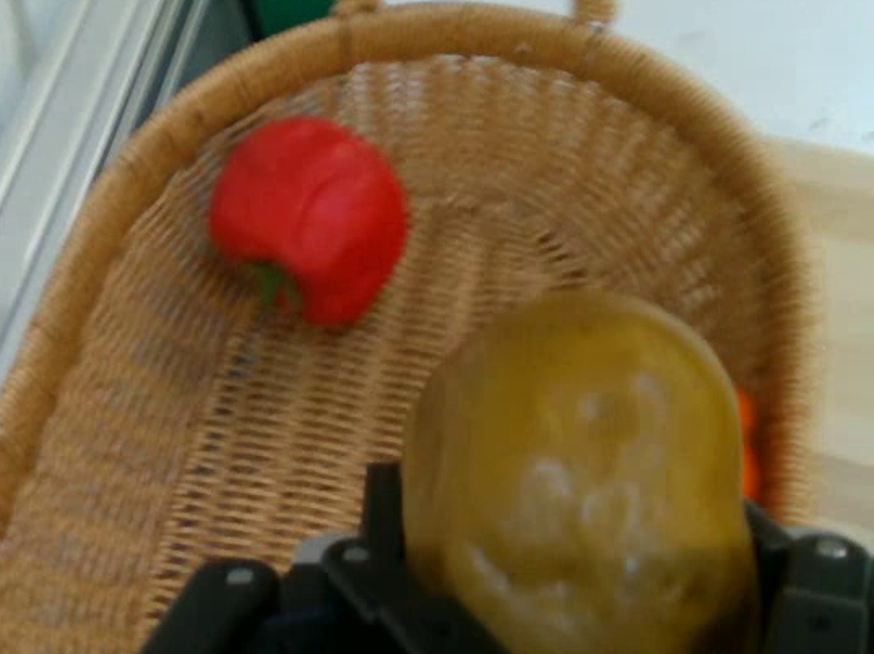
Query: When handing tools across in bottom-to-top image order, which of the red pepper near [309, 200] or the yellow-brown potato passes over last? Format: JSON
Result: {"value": "the red pepper"}
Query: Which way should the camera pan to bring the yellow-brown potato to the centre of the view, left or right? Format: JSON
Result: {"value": "right"}
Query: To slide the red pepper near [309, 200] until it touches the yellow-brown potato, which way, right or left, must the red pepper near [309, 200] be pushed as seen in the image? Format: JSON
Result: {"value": "right"}
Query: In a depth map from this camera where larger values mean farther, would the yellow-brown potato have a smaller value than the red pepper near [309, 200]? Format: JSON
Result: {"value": "yes"}
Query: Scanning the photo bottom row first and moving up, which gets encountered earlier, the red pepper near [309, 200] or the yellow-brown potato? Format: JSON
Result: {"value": "the yellow-brown potato"}
